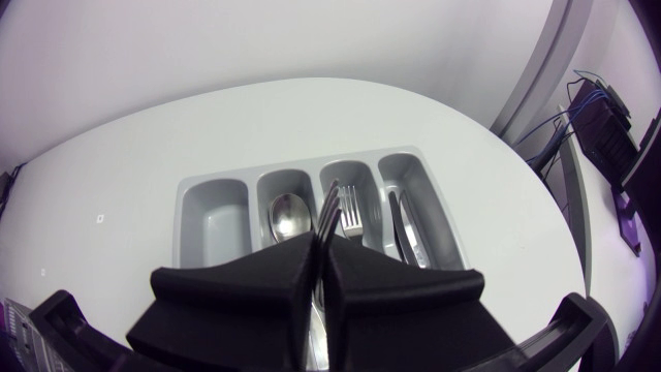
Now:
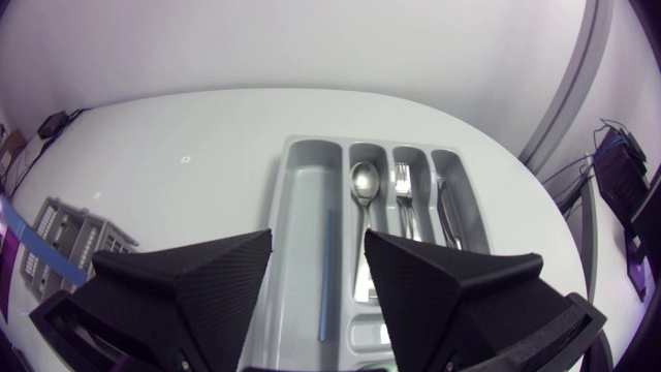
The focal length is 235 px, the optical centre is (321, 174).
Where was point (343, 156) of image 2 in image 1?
[250, 196]
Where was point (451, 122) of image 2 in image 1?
[404, 98]
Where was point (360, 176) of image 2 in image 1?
[282, 216]
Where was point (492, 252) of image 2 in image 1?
hidden
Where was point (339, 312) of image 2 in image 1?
out of view
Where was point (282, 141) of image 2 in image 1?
[189, 173]
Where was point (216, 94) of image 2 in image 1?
[125, 122]
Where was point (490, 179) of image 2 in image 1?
[462, 169]
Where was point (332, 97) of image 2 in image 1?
[248, 96]
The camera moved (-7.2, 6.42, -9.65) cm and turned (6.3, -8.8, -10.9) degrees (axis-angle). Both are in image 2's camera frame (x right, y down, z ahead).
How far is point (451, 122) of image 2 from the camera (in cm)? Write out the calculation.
Match in image 1: (404, 98)
Lens distortion: too large to triangulate
Estimated depth ≈ 50.1 cm
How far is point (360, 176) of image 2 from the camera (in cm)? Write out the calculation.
Match in image 1: (282, 216)
Lens distortion: small
With the camera's turn undone = (282, 216) rotated by (-6.3, 8.8, 10.9) degrees = (308, 237)
Parallax in y = 237 - 176 = 61 px
Pixels from centre = 237 - 174 = 63 px
Depth = (focal length × move down - pixels from centre × move ahead) / parallax = (235 × 6.42 - 63 × (-9.65)) / 61 = (1508.7 - (-607.95)) / 61 = 2116.65 / 61 = 34.7 cm
